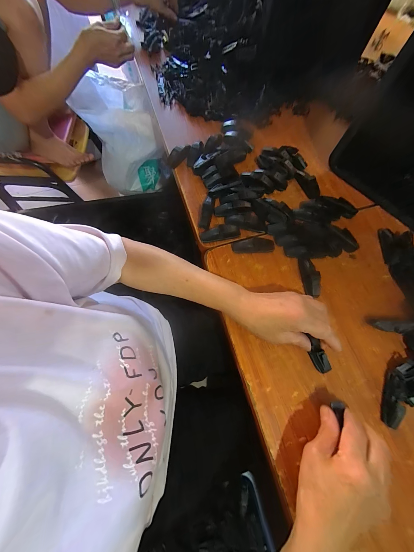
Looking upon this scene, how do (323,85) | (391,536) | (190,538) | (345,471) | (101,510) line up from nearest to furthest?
(101,510) → (345,471) → (391,536) → (190,538) → (323,85)

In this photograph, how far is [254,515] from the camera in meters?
0.495

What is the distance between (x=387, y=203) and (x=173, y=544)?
3.046ft

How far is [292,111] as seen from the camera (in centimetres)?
53.8

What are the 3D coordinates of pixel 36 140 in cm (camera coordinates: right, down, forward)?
(-52.0, -41.5, 63.8)

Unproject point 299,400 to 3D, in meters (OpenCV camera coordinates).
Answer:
(0.133, 0.179, 0.301)

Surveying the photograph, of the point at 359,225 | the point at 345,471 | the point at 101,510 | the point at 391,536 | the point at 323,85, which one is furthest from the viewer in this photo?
the point at 323,85

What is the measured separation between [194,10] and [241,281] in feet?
2.654

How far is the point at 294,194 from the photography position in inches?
17.12

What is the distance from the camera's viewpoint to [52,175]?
0.728 m

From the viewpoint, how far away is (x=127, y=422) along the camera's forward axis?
0.234 m

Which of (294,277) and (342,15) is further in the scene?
(342,15)

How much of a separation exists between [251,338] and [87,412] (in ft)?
0.735

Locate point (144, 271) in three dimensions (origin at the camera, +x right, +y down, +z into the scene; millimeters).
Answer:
(-94, -6, 314)

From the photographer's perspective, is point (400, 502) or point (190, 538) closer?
point (400, 502)

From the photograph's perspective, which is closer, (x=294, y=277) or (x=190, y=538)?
(x=294, y=277)

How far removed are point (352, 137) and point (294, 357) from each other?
413 millimetres

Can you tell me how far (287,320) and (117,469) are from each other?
0.240 meters

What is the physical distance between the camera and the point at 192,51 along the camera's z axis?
1.751 feet

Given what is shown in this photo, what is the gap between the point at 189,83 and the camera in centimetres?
51.2

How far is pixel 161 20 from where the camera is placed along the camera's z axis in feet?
1.940

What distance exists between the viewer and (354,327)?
34.4cm

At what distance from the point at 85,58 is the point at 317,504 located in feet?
2.852
